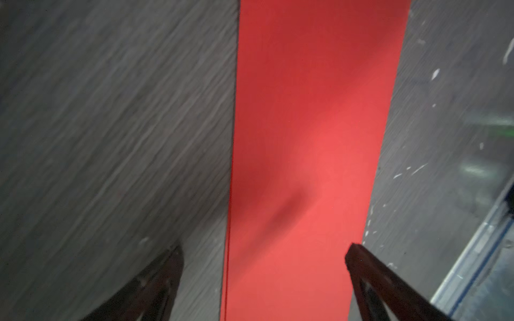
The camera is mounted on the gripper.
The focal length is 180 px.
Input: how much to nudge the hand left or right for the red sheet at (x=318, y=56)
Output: I'd say 1.3 inches right.
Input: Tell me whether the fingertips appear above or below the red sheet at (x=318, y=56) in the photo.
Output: The fingertips appear below the red sheet at (x=318, y=56) in the photo.
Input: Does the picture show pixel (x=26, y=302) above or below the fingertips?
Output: In the picture, pixel (x=26, y=302) is below the fingertips.
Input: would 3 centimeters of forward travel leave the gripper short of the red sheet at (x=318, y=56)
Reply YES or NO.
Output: YES
